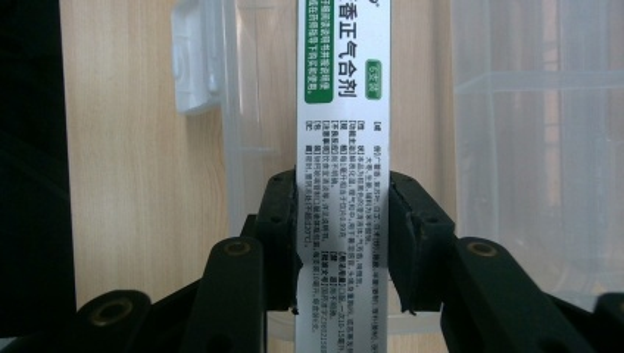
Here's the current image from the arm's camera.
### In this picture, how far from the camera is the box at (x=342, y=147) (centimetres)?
I'd say 9.5 cm.

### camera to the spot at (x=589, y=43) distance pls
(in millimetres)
268 mm from the camera.

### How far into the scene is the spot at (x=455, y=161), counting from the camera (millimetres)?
266 mm, roughly.

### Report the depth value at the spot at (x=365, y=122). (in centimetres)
That's 9.5 cm.

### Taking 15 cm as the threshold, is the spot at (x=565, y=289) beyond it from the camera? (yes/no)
yes

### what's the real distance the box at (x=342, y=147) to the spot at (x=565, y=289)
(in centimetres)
approx 29.6 cm

